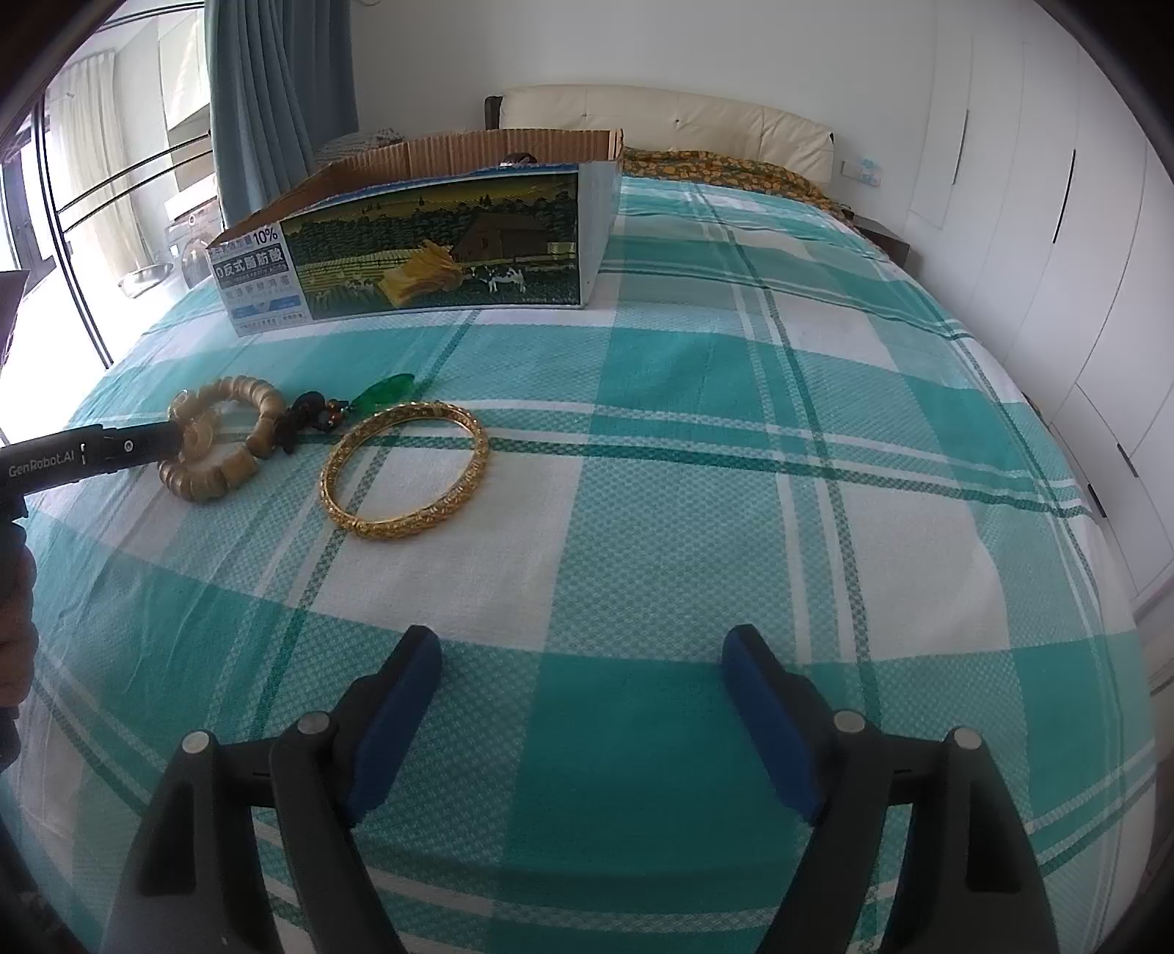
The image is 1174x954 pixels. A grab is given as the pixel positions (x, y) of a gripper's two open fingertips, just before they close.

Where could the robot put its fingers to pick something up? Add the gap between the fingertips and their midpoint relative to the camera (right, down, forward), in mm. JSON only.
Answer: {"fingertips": [[300, 512], [505, 419]], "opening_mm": 89, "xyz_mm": [-67, -17, 161]}

